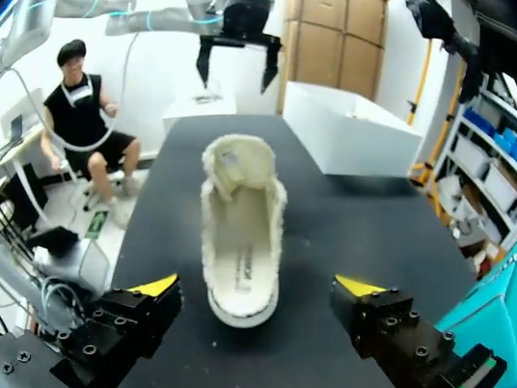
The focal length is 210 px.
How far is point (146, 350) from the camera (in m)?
0.06
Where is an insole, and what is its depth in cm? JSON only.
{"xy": [243, 263], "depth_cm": 23.7}
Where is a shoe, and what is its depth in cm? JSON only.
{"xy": [243, 196], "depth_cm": 29.3}
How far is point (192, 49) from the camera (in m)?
1.07
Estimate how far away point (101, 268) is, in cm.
77.9
